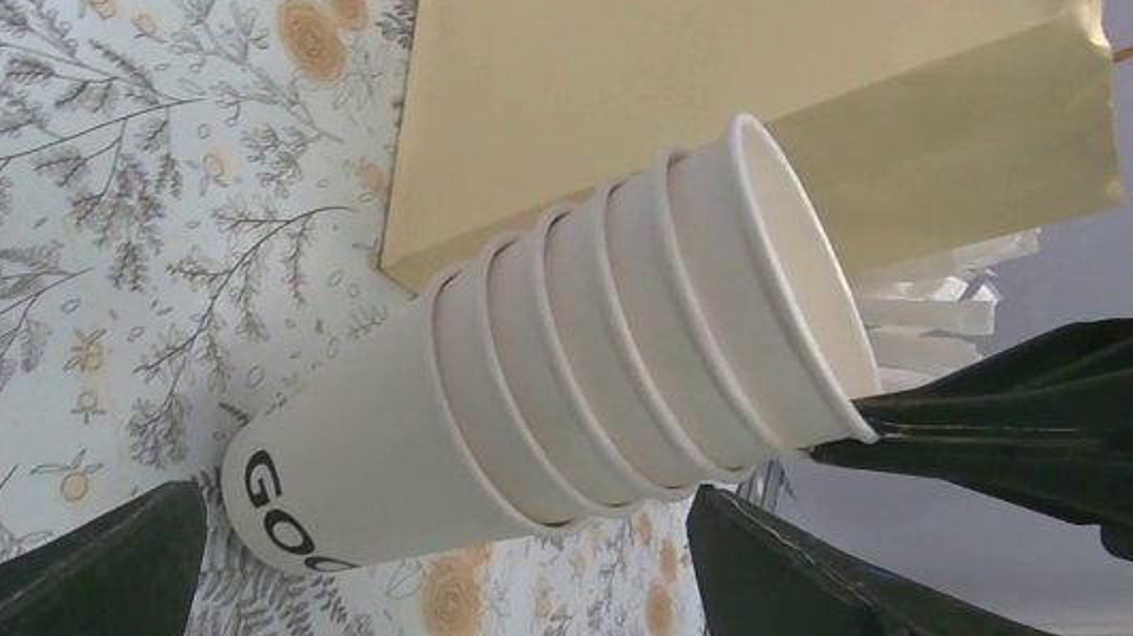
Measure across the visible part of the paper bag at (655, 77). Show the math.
Real size: about 28.7 cm
Endpoints: (408, 87), (1109, 60)
Apparent size = sqrt((1109 - 408)^2 + (87 - 60)^2) = 702 px
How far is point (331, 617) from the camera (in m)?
0.329
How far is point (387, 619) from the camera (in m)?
0.354
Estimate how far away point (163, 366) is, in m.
0.288
